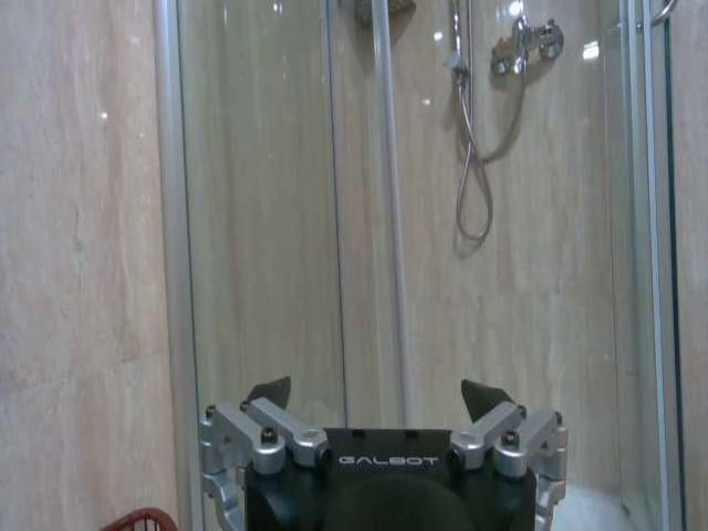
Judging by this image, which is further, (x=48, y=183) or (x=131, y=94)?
(x=131, y=94)

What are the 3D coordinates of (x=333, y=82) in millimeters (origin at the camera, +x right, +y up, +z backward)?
(-92, 483, -1239)

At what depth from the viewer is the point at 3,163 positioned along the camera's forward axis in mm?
516

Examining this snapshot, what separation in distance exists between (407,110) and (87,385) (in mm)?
1141

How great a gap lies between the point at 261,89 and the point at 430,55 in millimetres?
773

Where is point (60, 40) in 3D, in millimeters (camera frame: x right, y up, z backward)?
(-486, 278, -580)

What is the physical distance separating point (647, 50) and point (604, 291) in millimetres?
541

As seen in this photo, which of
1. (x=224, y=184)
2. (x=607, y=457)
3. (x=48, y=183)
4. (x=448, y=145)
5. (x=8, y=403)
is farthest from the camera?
(x=448, y=145)

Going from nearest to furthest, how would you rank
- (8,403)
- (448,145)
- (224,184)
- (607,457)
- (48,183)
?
(8,403) → (48,183) → (224,184) → (607,457) → (448,145)

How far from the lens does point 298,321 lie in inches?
38.91

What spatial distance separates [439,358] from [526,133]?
62.8 centimetres

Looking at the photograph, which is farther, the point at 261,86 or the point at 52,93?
the point at 261,86

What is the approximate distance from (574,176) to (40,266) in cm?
127.2

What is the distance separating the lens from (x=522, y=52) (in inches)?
44.09

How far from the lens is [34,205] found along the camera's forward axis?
21.38 inches

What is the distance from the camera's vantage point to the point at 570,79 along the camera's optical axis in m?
1.093

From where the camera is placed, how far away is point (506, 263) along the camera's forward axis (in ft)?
3.848

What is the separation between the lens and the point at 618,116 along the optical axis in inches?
40.28

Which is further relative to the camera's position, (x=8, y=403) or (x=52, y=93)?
(x=52, y=93)

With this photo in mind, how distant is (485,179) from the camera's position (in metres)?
1.206

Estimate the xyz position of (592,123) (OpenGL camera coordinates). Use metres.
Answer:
(0.686, 0.325, -1.063)

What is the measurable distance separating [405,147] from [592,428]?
0.874 m

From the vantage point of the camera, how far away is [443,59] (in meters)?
1.279
